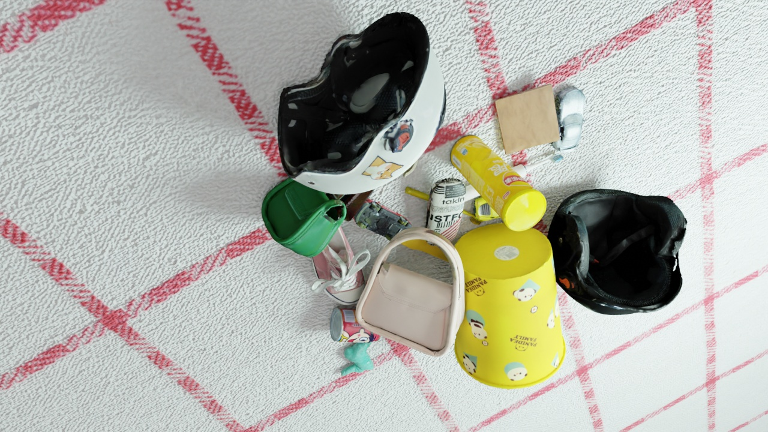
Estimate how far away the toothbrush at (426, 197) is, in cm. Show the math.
Edge pixels: (405, 188), (480, 222)
Physical span across the line of sight ≈ 15.6 cm
Apparent span = √((480 − 405)² + (222 − 188)²) = 82 px
Focal length ≈ 550 px
Distance = focal length × physical span / apparent span = 550 × 15.6 / 82 = 104.6 cm
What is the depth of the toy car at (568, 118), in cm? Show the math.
Edge pixels: (570, 86), (567, 150)
Physical span across the line of sight ≈ 11.6 cm
Apparent span = √((570 − 567)² + (150 − 86)²) = 64 px
Distance = focal length × physical span / apparent span = 550 × 11.6 / 64 = 99.7 cm
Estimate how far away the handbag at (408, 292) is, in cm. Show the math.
Edge pixels: (439, 234), (396, 342)
Physical span across the line of sight ≈ 21.3 cm
Apparent span = √((439 − 396)² + (342 − 234)²) = 116 px
Distance = focal length × physical span / apparent span = 550 × 21.3 / 116 = 101.0 cm
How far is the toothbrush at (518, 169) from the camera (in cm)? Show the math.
Edge pixels: (465, 193), (562, 156)
Physical span across the line of sight ≈ 19.7 cm
Apparent span = √((562 − 465)² + (193 − 156)²) = 104 px
Distance = focal length × physical span / apparent span = 550 × 19.7 / 104 = 104.2 cm
